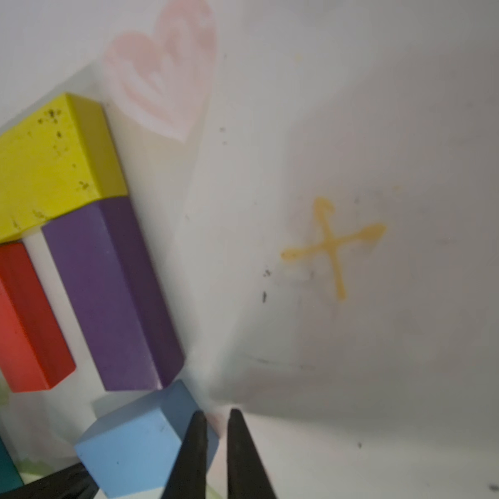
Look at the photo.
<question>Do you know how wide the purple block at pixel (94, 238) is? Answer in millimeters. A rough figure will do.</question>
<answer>31 mm</answer>
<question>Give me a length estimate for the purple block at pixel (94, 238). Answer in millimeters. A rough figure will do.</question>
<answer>60 mm</answer>
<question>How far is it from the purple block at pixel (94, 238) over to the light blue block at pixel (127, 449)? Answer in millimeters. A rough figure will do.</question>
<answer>79 mm</answer>
